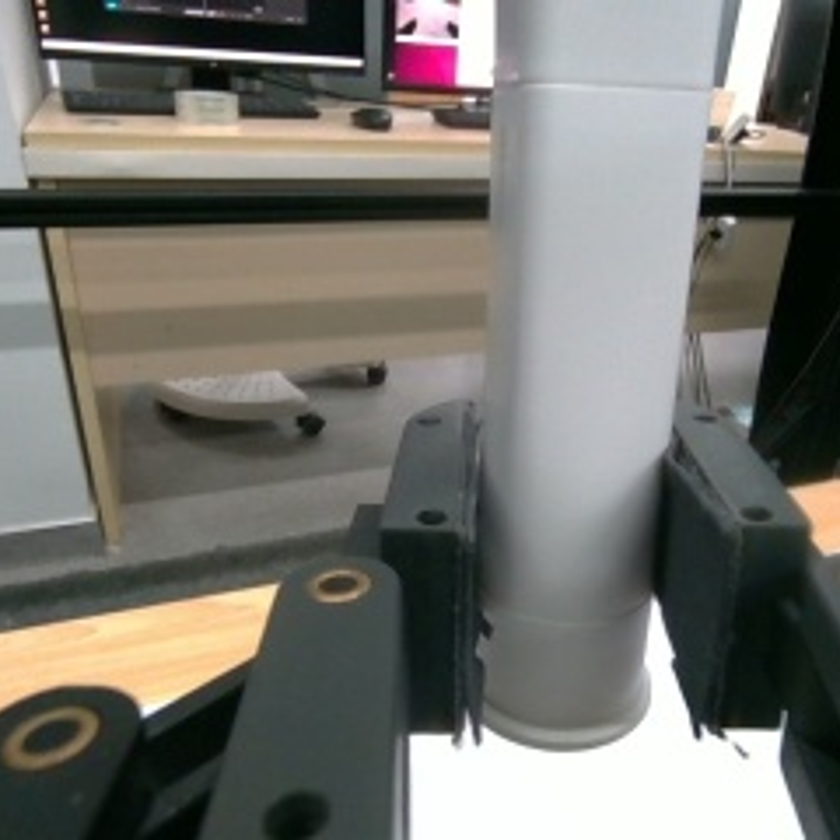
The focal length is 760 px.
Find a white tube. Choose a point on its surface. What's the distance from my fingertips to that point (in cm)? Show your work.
Where the fingertips would meet: at (548, 470), depth ≈ 11.4 cm
White tube: at (603, 75), depth ≈ 7.7 cm
Ahead = object depth - fingertip depth = 7.7 - 11.4 = -3.7 cm
Right of the fingertips ≈ 0.3 cm
Down from the fingertips ≈ -4.2 cm
Total distance = √(ahead² + right² + down²) = √((-3.7)² + 0.3² + (-4.2)²) = 5.6 cm
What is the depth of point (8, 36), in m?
1.05
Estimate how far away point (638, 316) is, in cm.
8.4
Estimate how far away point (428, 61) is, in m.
1.58
